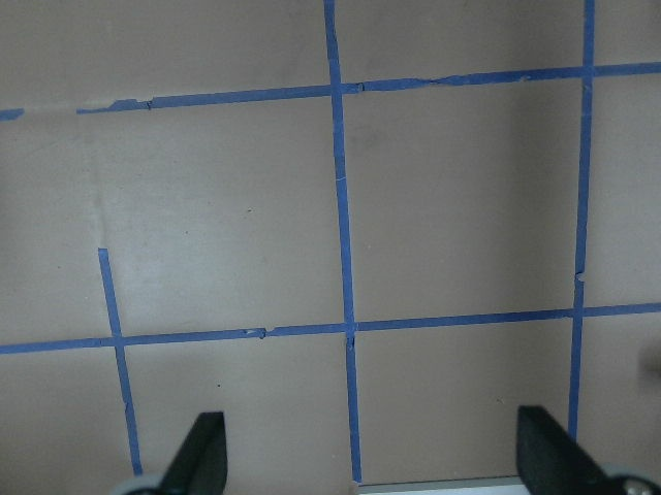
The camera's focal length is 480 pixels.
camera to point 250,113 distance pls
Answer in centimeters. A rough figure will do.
46 cm
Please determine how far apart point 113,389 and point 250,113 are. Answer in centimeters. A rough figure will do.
33 cm
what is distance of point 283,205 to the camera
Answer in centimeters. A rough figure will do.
48 cm
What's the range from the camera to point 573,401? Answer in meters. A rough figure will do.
0.52 m
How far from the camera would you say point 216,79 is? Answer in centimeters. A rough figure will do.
45 cm
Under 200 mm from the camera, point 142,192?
No
